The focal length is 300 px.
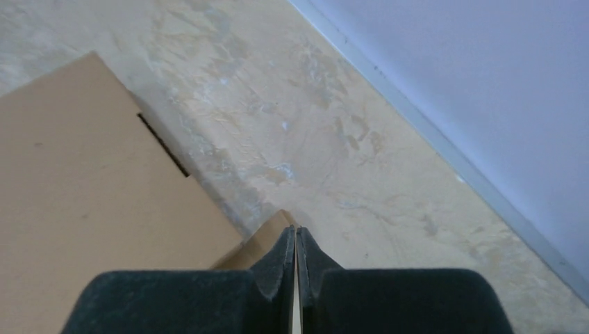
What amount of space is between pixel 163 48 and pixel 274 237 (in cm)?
21.6

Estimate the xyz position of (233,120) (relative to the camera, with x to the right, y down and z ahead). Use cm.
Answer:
(-6.6, -5.0, 29.7)

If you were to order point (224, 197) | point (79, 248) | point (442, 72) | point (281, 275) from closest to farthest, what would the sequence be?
point (281, 275), point (79, 248), point (224, 197), point (442, 72)

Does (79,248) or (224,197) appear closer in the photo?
(79,248)

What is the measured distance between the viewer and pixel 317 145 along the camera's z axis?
310mm

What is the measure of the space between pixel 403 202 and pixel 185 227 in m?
0.216

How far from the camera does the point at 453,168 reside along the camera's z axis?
339 millimetres

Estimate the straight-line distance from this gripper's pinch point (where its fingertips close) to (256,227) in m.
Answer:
0.138

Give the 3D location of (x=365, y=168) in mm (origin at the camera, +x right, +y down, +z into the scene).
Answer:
(68, -3, 315)

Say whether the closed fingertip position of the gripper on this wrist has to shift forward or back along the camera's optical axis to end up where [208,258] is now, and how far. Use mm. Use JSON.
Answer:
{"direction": "forward", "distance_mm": 54}

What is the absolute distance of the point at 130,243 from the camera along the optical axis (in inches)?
7.74

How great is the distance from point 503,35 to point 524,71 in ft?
0.118

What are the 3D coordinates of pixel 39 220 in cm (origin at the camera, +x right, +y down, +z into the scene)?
(-16.5, 3.1, 18.9)

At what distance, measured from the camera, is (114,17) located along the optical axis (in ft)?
0.970

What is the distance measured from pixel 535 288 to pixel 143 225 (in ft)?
1.287

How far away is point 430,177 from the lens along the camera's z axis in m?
0.330

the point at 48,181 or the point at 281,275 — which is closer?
the point at 281,275

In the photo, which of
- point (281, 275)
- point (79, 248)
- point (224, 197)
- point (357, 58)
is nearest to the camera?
point (281, 275)

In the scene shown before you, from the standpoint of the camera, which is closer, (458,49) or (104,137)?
(104,137)

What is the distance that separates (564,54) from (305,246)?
0.258 meters

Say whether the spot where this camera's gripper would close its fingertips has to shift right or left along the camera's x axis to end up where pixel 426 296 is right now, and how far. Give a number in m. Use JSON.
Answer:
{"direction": "right", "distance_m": 0.016}

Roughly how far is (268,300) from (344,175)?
0.269m

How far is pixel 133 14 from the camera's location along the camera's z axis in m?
0.300

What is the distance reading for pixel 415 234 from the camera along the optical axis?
0.309m

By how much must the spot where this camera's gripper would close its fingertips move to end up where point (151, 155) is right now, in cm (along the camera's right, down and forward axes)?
(-10.3, -3.7, 6.4)

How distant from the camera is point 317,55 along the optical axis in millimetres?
335

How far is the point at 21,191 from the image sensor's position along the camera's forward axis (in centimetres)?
19.1
